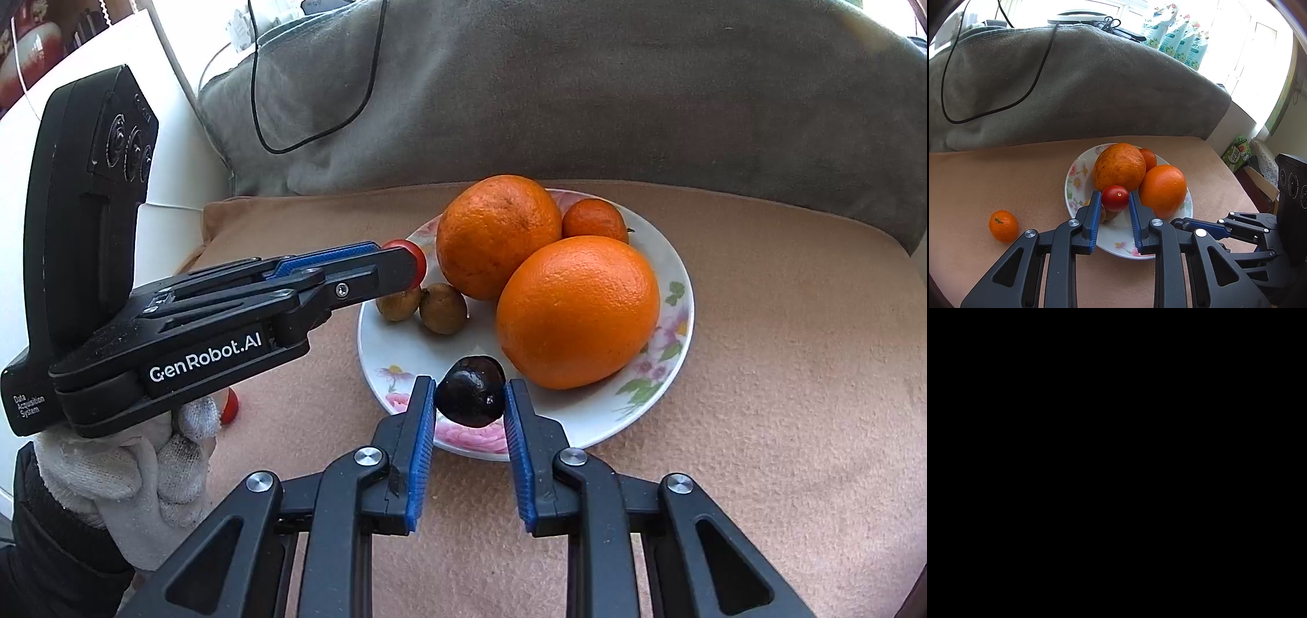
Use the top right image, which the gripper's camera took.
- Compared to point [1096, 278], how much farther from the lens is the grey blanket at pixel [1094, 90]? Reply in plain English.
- Approximately 6.2 cm.
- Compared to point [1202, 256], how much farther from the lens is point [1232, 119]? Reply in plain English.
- Approximately 40.0 cm.
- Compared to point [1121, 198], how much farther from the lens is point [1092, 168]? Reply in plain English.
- Approximately 8.5 cm.
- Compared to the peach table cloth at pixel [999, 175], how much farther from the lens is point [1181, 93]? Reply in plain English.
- Approximately 8.9 cm.
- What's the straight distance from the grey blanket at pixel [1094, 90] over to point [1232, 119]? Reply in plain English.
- They're about 58.9 cm apart.
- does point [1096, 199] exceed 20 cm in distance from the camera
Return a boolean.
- False
